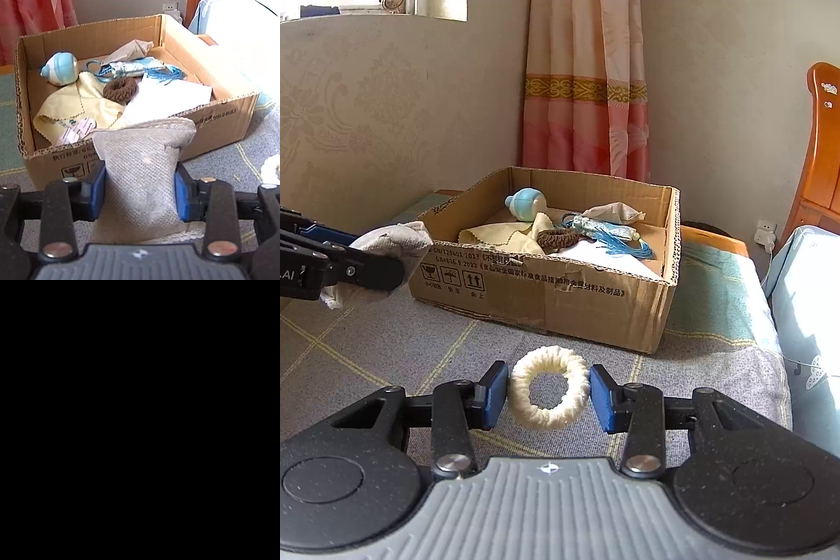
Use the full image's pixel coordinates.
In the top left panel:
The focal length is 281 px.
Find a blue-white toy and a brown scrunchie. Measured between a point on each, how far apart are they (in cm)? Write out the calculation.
Blue-white toy: pixel (61, 68), depth ≈ 36.3 cm
Brown scrunchie: pixel (119, 88), depth ≈ 36.4 cm
Difference in the image plane ≈ 8.4 cm
Depth difference = 36.4 - 36.3 = 0.1 cm
Total distance = sqrt(difference in the image plane^2 + depth difference^2) = sqrt(8.4^2 + 0.1^2) = 8.4 cm
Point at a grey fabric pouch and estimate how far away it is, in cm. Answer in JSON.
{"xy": [143, 168], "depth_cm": 13.4}
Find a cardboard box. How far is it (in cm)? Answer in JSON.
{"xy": [218, 119], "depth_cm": 28.5}
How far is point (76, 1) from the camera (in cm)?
118.3
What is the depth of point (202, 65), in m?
0.391
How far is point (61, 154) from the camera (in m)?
0.222
